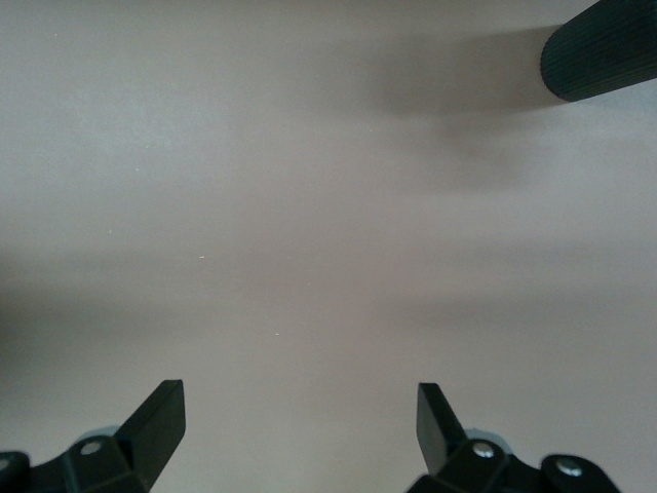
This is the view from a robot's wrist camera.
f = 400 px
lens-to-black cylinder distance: 14.9 in
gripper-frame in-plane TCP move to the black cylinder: right 10.8 in; up 8.7 in
